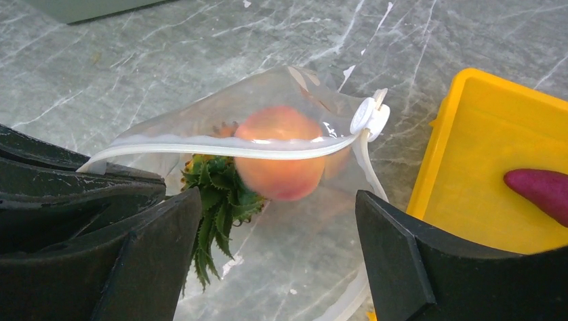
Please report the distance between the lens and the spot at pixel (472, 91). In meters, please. 0.356
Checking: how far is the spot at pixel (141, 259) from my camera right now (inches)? 3.6
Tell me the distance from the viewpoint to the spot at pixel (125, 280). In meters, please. 0.082
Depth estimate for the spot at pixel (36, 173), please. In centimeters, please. 9.6
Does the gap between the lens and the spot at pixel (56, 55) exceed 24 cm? yes
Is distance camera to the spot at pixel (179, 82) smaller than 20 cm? no
